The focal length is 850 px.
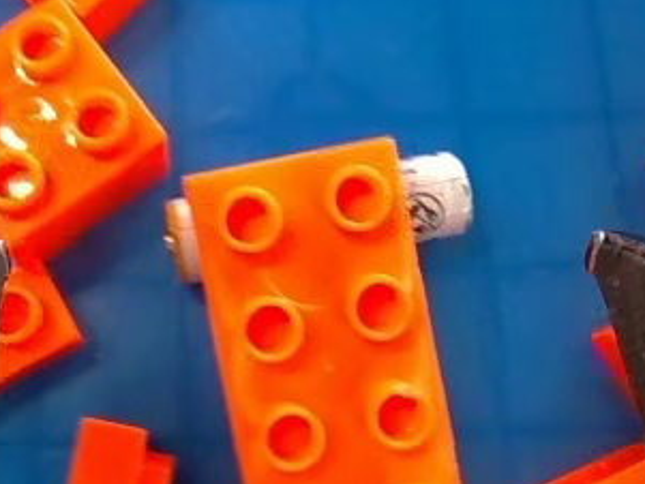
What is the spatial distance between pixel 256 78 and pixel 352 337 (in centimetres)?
5.1

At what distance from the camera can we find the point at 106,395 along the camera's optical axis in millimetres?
134

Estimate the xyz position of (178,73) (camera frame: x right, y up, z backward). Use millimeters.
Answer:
(-26, 30, -148)

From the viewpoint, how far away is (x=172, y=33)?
150 millimetres

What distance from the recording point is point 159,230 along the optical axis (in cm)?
14.2

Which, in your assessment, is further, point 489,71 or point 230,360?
point 489,71

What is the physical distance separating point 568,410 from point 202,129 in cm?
7.6

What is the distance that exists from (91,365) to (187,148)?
0.133ft

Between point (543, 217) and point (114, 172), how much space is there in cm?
7.3

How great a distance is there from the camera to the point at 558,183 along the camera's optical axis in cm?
15.4

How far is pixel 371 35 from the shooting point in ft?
0.510

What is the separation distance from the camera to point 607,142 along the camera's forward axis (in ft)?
0.515

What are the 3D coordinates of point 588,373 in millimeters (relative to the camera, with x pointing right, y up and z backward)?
(42, -21, -147)

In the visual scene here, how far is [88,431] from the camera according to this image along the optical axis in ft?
0.400

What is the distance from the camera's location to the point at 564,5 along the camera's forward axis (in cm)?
16.2

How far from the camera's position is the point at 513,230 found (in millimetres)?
151

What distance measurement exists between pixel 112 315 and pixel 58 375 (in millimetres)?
13

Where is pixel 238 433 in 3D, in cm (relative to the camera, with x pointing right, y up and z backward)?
(-1.2, -2.8, -12.4)

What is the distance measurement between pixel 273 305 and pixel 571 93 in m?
0.070
